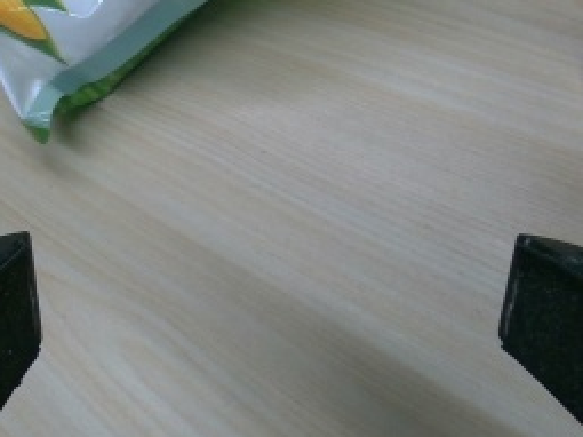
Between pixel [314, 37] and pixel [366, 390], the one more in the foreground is pixel [366, 390].
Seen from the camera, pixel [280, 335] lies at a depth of 16 cm.
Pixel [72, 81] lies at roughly 18 cm from the camera.
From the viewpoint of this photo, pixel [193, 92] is 20 cm away.
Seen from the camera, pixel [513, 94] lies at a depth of 17 cm.
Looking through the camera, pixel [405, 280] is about 16 cm away.
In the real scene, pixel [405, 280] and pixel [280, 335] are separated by 4 cm, point to point.
